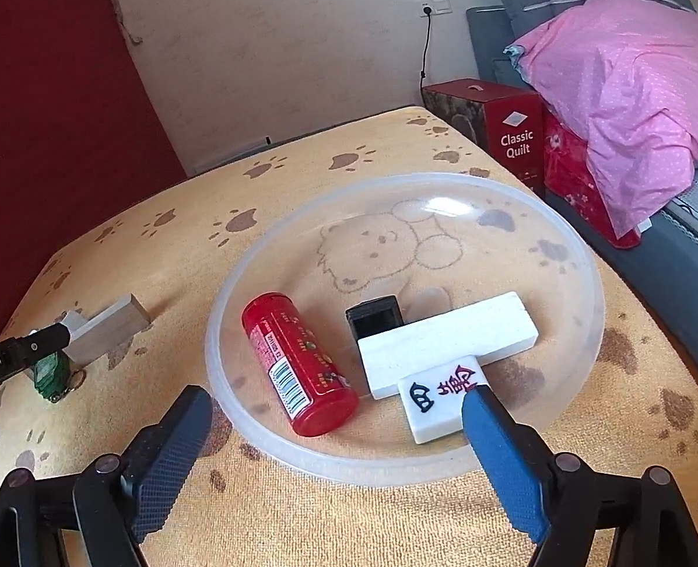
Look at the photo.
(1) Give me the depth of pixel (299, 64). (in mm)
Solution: Roughly 1403 millimeters
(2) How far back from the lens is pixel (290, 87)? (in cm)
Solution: Roughly 146.6 centimeters
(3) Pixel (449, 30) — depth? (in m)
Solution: Roughly 1.360 meters
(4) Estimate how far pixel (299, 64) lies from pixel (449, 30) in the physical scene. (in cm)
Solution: Roughly 73.5 centimeters
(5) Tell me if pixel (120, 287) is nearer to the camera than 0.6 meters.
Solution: Yes
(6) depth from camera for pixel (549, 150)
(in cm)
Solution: Roughly 118.4 centimeters
